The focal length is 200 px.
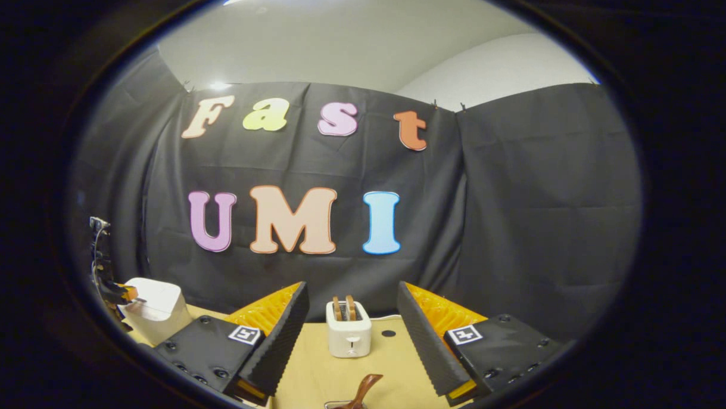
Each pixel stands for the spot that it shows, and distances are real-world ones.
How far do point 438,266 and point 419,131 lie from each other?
828mm

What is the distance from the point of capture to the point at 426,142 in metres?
0.985

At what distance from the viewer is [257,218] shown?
696 millimetres

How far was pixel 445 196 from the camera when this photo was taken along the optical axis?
891mm

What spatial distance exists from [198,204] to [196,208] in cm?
2.7

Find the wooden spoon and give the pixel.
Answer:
[358,396]

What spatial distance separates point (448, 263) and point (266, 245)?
852mm

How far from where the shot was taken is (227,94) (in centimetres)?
72.0

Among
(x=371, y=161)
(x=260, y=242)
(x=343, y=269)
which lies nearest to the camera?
(x=260, y=242)

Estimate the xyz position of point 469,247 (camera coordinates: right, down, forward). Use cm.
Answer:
(54.6, 24.2, 84.9)

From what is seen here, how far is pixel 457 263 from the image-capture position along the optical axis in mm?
875

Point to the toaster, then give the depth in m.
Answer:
(349, 337), 0.396 m

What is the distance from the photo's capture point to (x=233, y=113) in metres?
0.721

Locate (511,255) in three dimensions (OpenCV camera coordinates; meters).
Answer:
(0.651, 0.245, 0.617)

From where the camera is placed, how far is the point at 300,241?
747 millimetres

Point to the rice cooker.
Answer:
[155, 313]

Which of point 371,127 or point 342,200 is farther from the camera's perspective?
point 371,127

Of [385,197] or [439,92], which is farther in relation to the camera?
[439,92]

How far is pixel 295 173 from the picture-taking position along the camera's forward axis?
0.770m

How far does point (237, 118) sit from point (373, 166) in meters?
0.761
